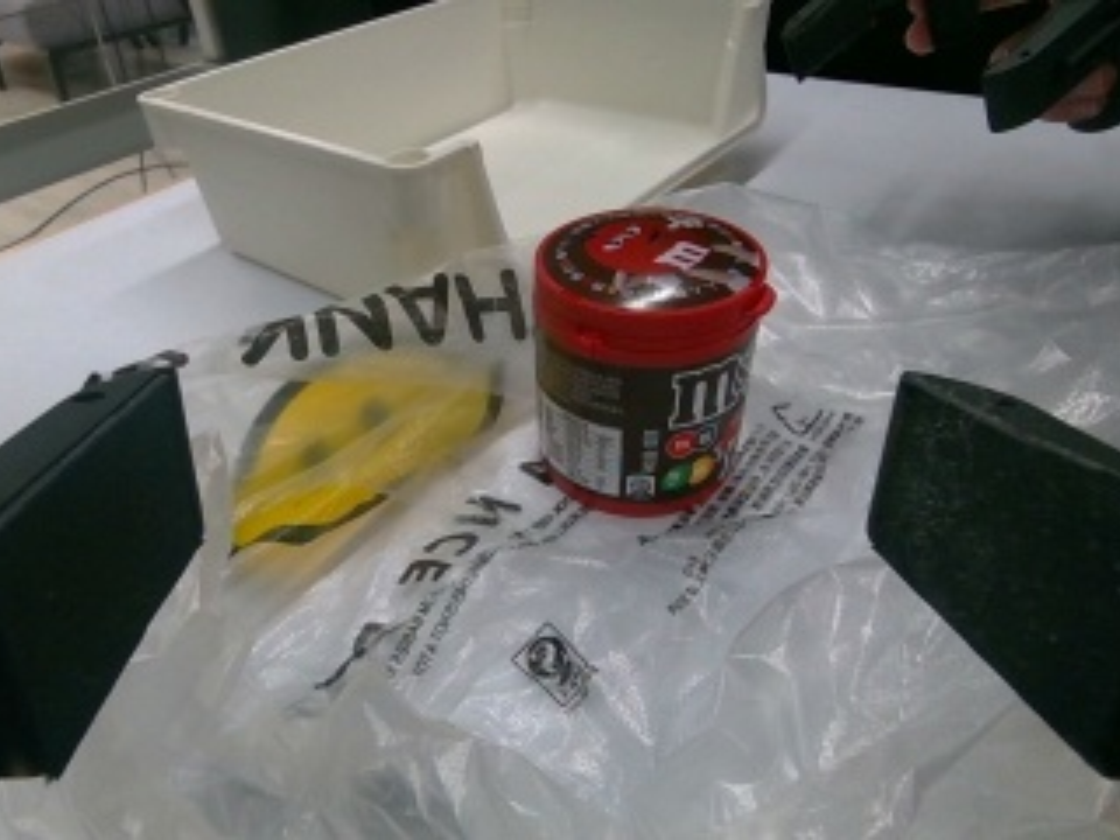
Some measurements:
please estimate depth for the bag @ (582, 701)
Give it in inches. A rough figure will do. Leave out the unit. 7
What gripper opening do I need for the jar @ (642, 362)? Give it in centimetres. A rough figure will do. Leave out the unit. 6
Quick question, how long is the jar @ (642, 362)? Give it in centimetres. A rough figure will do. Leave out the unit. 9
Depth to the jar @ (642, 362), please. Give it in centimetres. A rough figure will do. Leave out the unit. 20
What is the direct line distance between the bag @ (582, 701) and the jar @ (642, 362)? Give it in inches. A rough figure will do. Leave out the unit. 3
